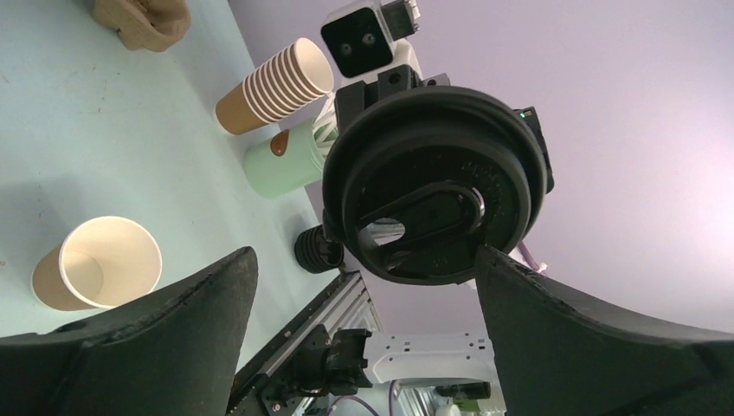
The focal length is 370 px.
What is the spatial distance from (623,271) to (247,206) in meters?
0.715

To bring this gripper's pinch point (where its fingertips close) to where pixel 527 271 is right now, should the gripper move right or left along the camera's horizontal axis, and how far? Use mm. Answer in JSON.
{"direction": "right", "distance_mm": 49}

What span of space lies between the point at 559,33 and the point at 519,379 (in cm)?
70.4

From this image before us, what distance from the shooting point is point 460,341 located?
1.705 feet

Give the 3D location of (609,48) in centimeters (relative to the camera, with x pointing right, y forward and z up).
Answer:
(40.7, 62.2, 27.1)

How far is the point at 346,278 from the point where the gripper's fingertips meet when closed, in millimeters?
752

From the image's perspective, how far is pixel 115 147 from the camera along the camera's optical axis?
470mm

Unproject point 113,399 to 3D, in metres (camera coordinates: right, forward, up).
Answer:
(-0.046, 0.066, -0.034)

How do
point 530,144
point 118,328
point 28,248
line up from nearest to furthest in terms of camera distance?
point 118,328, point 530,144, point 28,248

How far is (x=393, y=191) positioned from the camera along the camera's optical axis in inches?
5.47

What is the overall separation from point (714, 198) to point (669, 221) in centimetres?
7.2

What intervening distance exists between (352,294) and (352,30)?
691 mm

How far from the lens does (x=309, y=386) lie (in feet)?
1.959

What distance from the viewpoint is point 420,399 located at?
0.981 m

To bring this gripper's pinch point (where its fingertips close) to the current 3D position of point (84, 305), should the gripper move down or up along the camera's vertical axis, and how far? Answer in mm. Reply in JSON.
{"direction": "down", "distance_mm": 69}

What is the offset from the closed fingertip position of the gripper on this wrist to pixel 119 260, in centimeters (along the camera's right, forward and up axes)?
(-26.9, 25.0, -3.7)

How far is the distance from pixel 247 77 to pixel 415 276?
54.1cm

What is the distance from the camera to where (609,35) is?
2.025 ft

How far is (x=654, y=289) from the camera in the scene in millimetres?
697

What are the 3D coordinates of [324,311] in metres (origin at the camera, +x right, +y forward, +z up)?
(-0.091, 0.751, -0.206)

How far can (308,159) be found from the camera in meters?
0.617

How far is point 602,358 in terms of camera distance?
0.068 meters

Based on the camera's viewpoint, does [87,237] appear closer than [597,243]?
Yes

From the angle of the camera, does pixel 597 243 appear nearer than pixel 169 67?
No

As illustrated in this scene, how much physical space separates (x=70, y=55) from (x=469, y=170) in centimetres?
54.7

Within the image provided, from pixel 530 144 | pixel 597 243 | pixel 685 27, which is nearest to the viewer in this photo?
pixel 530 144
